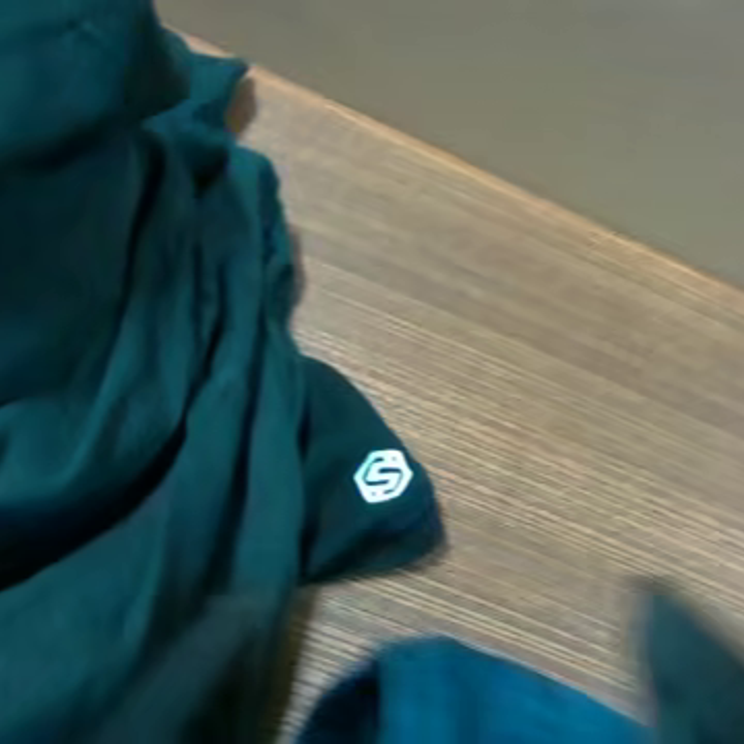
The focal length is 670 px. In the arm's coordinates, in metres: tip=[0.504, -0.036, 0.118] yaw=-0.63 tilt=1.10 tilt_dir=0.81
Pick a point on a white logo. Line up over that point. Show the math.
White logo: pixel (383, 476)
Where the gripper would land: (340, 732)
Offset right in the image ≈ 0.004 m
Offset up in the image ≈ 0.074 m
Image right, in the arm's axes = (cos(yaw), sin(yaw)) = (cos(-0.63), sin(-0.63)) = (0.808, -0.589)
Image up, in the arm's axes = (-sin(yaw), cos(yaw)) = (0.589, 0.808)
Move = offset right × image right + offset up × image up = 0.004 × (0.808, -0.589) + 0.074 × (0.589, 0.808) = (0.047, 0.057) m
Goal = tip + move = (0.504, -0.036) + (0.047, 0.057) = (0.551, 0.021) m
Length of the move = √(0.047² + 0.057²) = 0.074 m
Lined up before moving (within 0.02 m)? 0.074 ≥ 0.02, so no
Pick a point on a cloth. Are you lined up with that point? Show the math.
Cloth: pixel (89, 466)
Where the gripper would land: (340, 732)
Offset right in the image ≈ -0.072 m
Offset up in the image ≈ 0.046 m
Image right, in the arm's axes = (cos(yaw), sin(yaw)) = (cos(-0.63), sin(-0.63)) = (0.808, -0.589)
Image up, in the arm's axes = (-sin(yaw), cos(yaw)) = (0.589, 0.808)
Move = offset right × image right + offset up × image up = -0.072 × (0.808, -0.589) + 0.046 × (0.589, 0.808) = (-0.031, 0.080) m
Goal = tip + move = (0.504, -0.036) + (-0.031, 0.080) = (0.473, 0.044) m
Length of the move = √((-0.031)² + 0.080²) = 0.086 m
Lined up (within 0.02 m)? 0.086 ≥ 0.02, so no
